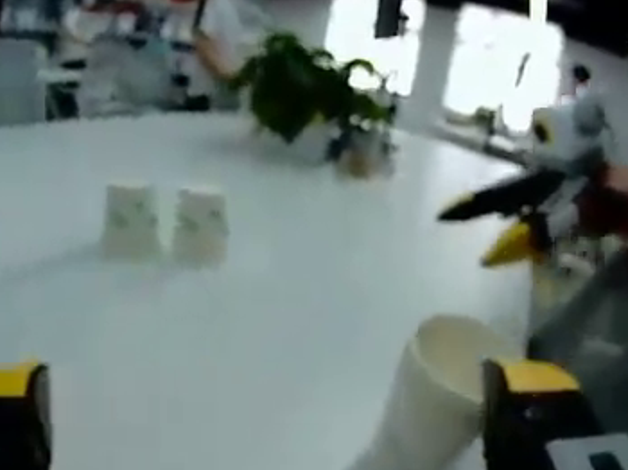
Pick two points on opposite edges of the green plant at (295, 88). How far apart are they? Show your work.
Real span ≈ 35.7 cm
Edge pixels: (241, 69), (382, 121)
Apparent span = √((382 − 241)² + (121 − 69)²) = 150 px
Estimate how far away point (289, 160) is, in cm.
92.4
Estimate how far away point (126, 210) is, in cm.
38.5
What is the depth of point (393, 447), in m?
0.190
